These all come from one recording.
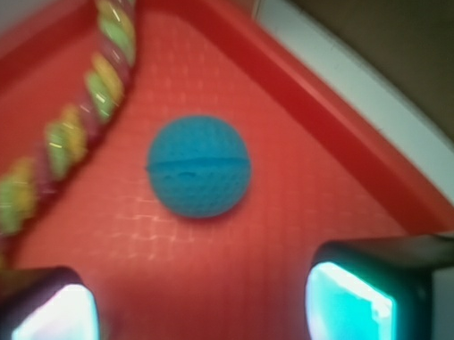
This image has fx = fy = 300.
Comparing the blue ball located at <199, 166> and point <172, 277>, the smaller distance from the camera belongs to the blue ball located at <199, 166>.
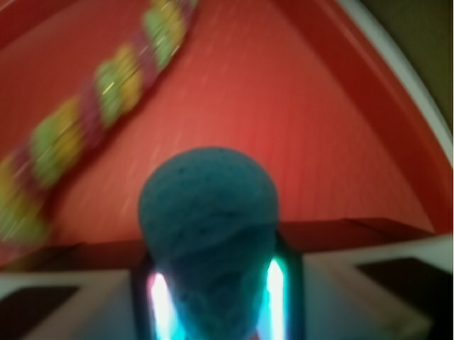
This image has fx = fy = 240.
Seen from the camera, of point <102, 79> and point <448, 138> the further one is point <448, 138>.
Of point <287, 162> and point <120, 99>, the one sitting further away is point <287, 162>.
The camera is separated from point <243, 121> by 10.8 cm.
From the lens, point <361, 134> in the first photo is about 13.4 cm away.
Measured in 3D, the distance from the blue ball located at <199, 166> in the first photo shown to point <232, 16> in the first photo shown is 8.9 cm.
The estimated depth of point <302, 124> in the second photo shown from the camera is 11.2 cm.
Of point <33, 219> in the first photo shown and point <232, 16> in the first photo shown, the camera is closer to point <33, 219> in the first photo shown.
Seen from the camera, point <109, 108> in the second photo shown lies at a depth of 8.6 cm.
